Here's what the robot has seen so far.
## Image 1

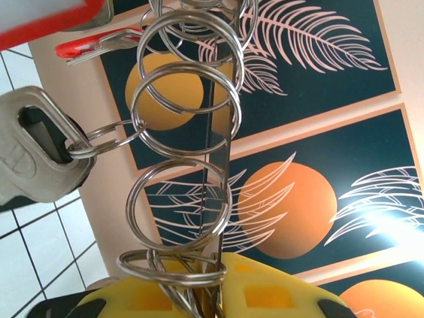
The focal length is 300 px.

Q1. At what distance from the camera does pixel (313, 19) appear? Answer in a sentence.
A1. Looking through the camera, pixel (313, 19) is about 25.5 in away.

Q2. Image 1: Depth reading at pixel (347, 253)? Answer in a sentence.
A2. The camera sees pixel (347, 253) at a depth of 27.4 in.

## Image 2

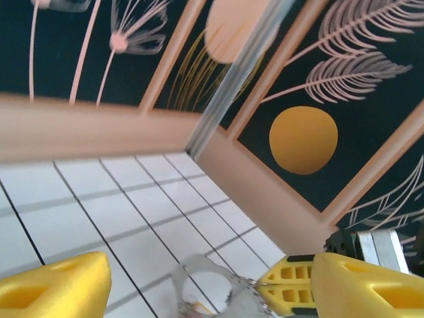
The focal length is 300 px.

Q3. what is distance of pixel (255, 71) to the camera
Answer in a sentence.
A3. Looking through the camera, pixel (255, 71) is about 32.8 in away.

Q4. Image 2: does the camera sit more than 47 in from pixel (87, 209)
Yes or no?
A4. No.

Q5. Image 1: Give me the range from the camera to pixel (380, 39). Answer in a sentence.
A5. Pixel (380, 39) has a depth from the camera of 25.5 in.

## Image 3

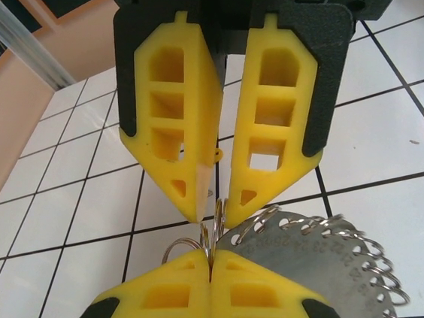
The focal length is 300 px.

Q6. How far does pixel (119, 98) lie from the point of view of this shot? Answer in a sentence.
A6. Looking through the camera, pixel (119, 98) is about 3.6 in away.

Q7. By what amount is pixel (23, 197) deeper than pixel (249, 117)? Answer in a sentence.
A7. Pixel (23, 197) sits deeper in the scene than pixel (249, 117), by 14.6 in.

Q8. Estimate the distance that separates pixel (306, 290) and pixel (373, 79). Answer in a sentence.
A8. The estimated distance from pixel (373, 79) to pixel (306, 290) is 12.1 in.

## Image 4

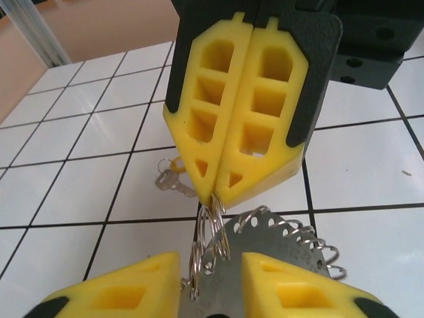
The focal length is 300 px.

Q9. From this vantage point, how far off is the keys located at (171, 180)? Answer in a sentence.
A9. The distance between the camera and the keys located at (171, 180) comes out to 12.5 in.

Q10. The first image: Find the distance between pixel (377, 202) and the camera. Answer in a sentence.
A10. Pixel (377, 202) appears at a camera distance of 26.8 in.

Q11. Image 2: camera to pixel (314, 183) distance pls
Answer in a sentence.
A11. The distance between the lens and pixel (314, 183) is 29.9 in.

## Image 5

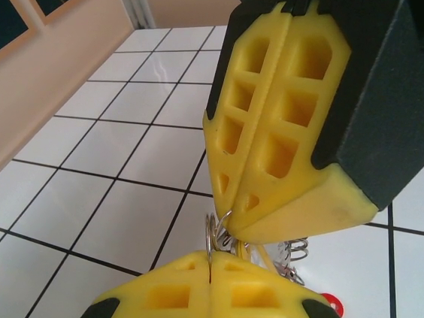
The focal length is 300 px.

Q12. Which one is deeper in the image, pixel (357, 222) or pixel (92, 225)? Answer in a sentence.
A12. Measured from the camera, the farther of pixel (92, 225) and pixel (357, 222) is pixel (92, 225).

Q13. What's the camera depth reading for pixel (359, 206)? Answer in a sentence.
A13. Looking through the camera, pixel (359, 206) is about 3.0 in away.

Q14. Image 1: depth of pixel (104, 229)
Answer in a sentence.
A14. The distance from the camera to pixel (104, 229) is 27.3 in.

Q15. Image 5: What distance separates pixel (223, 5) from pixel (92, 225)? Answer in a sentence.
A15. From pixel (223, 5) to pixel (92, 225) it is 21.0 in.

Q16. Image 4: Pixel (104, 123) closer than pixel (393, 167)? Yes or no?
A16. No.

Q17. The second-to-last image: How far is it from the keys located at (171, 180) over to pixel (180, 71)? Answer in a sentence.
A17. Between the keys located at (171, 180) and pixel (180, 71), the distance is 8.7 in.

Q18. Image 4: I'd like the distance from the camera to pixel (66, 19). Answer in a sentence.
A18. Relative to the camera, pixel (66, 19) sits at a depth of 25.1 in.

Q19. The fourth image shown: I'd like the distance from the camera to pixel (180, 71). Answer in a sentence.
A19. The estimated depth of pixel (180, 71) from the camera is 4.1 in.

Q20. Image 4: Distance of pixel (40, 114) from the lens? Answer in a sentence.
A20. Seen from the camera, pixel (40, 114) lies at a depth of 19.8 in.

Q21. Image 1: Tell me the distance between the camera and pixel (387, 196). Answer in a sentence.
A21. Pixel (387, 196) sits 26.7 in from the camera.

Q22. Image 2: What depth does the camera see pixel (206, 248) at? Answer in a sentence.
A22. The distance from the camera to pixel (206, 248) is 23.4 in.

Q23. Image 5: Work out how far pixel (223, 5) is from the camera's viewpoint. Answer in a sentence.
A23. From the lens, pixel (223, 5) is about 25.1 in away.

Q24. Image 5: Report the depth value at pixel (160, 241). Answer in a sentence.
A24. Pixel (160, 241) lies at roughly 11.8 in from the camera.

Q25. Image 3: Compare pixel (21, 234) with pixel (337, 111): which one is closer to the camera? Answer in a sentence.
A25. Weighing pixel (21, 234) against pixel (337, 111) for camera distance, the nearer is pixel (337, 111).

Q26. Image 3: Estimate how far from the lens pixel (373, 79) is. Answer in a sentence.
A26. The distance between the lens and pixel (373, 79) is 12.3 in.

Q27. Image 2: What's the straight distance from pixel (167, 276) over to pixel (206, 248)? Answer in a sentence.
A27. The distance separating pixel (167, 276) and pixel (206, 248) is roughly 4.9 in.

